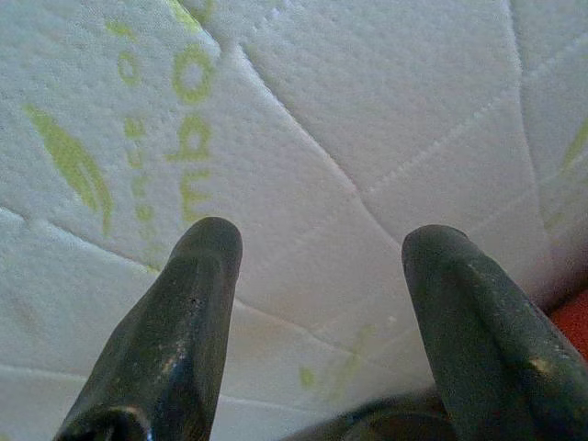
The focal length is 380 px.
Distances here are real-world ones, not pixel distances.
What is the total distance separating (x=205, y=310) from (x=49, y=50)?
132 mm

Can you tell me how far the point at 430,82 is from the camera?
19.9 centimetres

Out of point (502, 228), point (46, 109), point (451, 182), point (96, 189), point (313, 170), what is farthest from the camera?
point (502, 228)

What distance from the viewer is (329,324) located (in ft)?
1.122

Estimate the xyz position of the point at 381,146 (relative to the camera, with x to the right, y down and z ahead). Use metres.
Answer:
(0.049, -0.044, 0.218)

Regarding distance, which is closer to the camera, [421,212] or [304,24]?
[304,24]

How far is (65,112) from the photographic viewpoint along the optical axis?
0.510 feet

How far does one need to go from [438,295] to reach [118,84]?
14.6 cm

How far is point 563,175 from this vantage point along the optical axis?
0.297 m

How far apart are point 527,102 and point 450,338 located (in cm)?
21.3

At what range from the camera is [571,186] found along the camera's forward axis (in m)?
0.312

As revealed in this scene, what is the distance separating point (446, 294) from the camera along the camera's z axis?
79 millimetres

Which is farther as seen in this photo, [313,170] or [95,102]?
[313,170]

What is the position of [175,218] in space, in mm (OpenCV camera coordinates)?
(-68, -2, 208)

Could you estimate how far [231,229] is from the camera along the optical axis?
0.100 m

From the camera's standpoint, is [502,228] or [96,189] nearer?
[96,189]

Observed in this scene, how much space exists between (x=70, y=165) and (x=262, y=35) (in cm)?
10.5

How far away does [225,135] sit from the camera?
184 mm

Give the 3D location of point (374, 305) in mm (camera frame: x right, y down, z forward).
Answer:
(70, 76, 343)

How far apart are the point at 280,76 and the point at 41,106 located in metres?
0.100

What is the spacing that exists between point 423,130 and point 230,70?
0.118 meters

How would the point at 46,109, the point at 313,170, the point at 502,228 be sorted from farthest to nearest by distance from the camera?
1. the point at 502,228
2. the point at 313,170
3. the point at 46,109

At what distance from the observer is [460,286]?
0.073m
